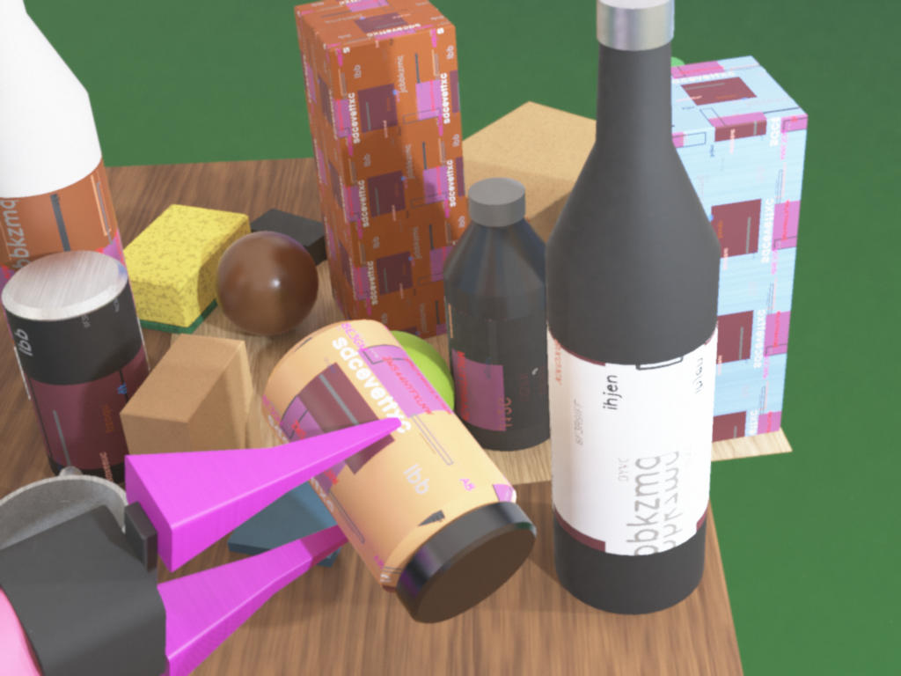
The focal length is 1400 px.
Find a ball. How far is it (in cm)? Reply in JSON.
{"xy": [266, 283], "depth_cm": 86.1}
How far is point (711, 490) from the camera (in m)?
2.139
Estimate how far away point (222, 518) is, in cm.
50.6
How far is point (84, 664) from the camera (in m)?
0.496
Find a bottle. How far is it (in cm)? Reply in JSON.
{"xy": [632, 338], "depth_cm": 59.2}
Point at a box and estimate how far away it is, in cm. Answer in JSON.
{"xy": [385, 155], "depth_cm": 81.1}
